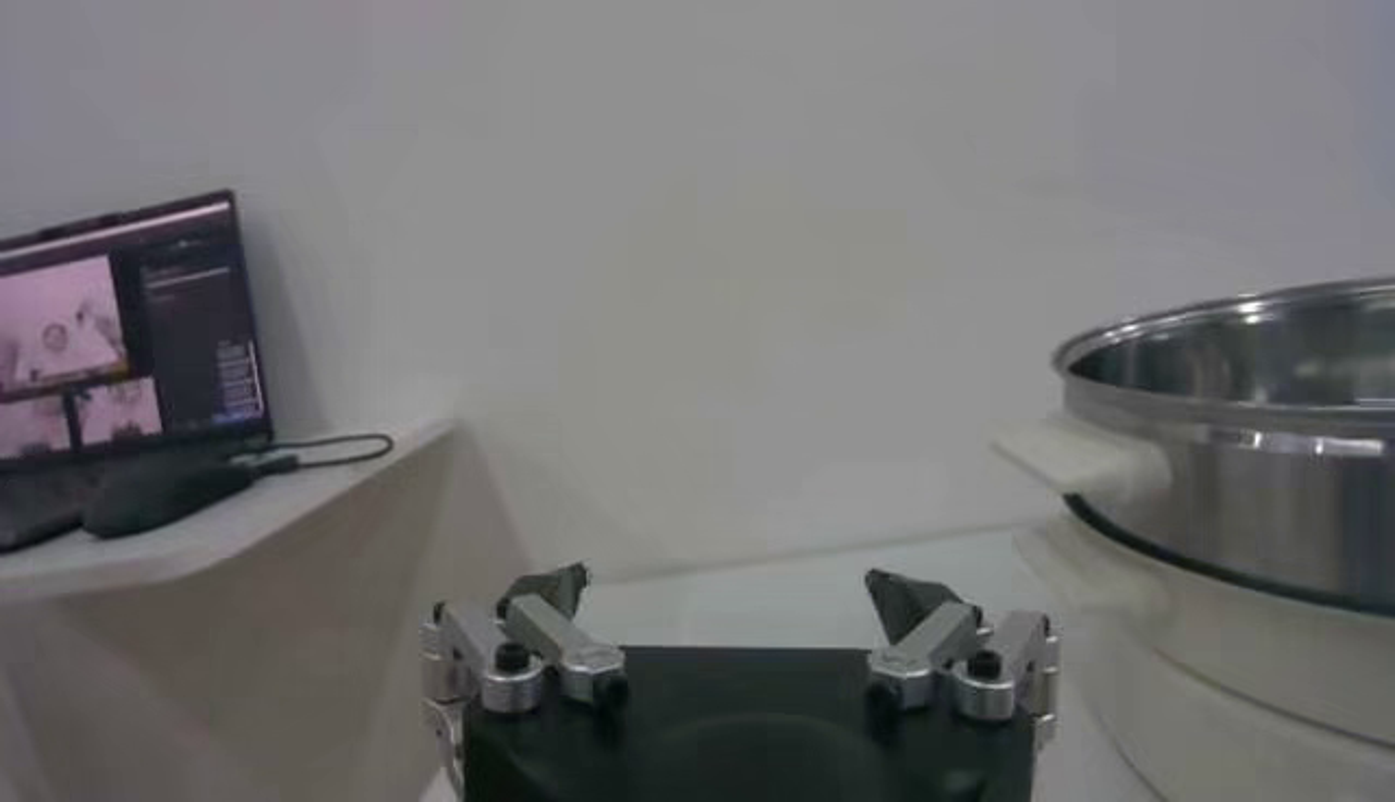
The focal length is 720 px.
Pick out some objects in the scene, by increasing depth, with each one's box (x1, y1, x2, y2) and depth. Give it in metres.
1. silver metal steamer pot: [1053, 279, 1395, 615]; 0.261 m
2. black computer mouse: [83, 460, 257, 538]; 0.463 m
3. black laptop: [0, 192, 272, 551]; 0.716 m

